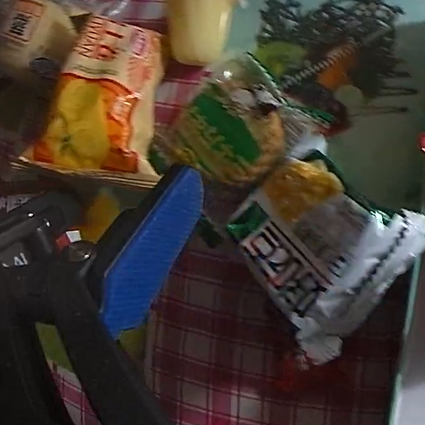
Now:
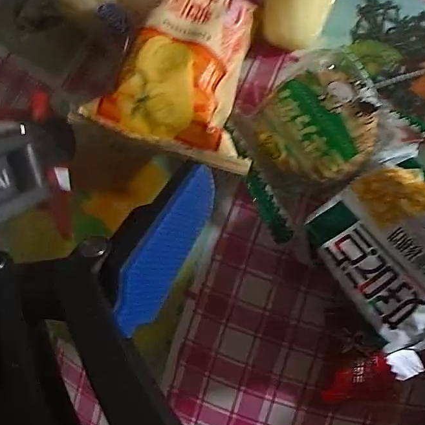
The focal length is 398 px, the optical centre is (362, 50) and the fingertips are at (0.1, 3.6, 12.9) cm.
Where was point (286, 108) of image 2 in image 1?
[196, 123]
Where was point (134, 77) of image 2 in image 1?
[57, 121]
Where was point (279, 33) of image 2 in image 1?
[184, 54]
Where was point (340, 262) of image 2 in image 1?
[254, 258]
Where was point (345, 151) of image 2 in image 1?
[249, 154]
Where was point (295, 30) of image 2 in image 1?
[196, 48]
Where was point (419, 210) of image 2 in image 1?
[317, 201]
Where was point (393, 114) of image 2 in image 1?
[297, 110]
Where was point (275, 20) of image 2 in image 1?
[179, 42]
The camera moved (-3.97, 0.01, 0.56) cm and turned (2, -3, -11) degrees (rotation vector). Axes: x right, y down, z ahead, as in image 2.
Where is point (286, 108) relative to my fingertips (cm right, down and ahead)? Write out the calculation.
Same point in image 1: (196, 123)
Lens distortion: too large to triangulate
Estimated depth ≈ 16.2 cm
Right of the camera = (x - centre x) · depth / focal length = (286 - 362) · 16.2 / 398 = -3.1 cm
Down from the camera = (y - centre y) · depth / focal length = (108 - 50) · 16.2 / 398 = 2.4 cm
Offset = (right, down, depth) - fingertips = (-3.1, 2.4, 16.2) - (0.1, 3.6, 12.9) = (-3.2, -1.2, 3.3) cm
Between the fingers? no
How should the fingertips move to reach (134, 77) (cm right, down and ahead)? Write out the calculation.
Same point in image 1: (57, 121)
Lens distortion: too large to triangulate
Estimated depth ≈ 12.2 cm
Right of the camera ≈ -7.9 cm
Down from the camera ≈ 1.0 cm
Offset = (right, down, depth) - fingertips = (-7.9, 1.0, 12.2) - (0.1, 3.6, 12.9) = (-8.0, -2.6, -0.7) cm
Between the fingers? no
